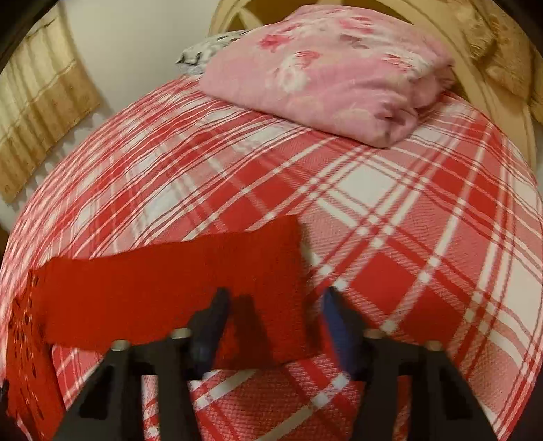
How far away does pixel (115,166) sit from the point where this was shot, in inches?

13.9 inches

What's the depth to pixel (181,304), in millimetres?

136 millimetres

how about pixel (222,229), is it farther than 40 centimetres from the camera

no

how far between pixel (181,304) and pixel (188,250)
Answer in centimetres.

5.0 centimetres

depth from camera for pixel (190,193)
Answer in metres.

0.226 metres

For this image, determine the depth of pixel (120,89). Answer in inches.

50.2 inches

